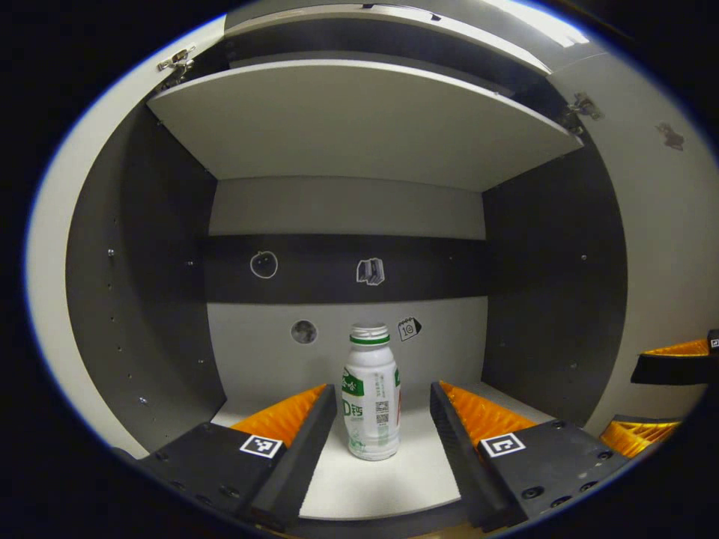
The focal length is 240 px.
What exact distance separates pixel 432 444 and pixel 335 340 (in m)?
0.232

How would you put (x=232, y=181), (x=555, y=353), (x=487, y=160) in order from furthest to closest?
(x=232, y=181) > (x=487, y=160) > (x=555, y=353)

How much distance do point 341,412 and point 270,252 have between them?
31.3 centimetres

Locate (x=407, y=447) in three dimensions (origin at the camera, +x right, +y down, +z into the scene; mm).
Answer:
(57, 270, 232)

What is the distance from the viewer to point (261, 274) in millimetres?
347

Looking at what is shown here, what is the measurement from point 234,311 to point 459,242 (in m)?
0.400

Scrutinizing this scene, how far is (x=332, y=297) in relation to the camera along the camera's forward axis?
361 mm

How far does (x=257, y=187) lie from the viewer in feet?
1.168

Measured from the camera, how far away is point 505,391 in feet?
1.063

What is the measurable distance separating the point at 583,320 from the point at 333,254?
1.213ft

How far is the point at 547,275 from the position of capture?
0.867ft

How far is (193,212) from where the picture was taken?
0.279 m

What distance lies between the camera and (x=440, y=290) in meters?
0.386

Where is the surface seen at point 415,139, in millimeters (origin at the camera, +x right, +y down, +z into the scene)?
(66, -187, 256)

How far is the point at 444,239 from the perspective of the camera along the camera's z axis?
0.390 m

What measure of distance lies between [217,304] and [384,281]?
275mm

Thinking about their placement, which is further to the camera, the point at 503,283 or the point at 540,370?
the point at 503,283

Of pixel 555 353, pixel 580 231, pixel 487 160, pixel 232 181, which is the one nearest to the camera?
pixel 580 231

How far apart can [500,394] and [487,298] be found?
21.6 centimetres

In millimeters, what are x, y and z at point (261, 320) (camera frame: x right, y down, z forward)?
(-155, 88, 345)

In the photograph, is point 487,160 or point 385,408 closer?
point 385,408

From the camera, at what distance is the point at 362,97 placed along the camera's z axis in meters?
0.179

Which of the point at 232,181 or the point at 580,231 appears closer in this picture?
the point at 580,231
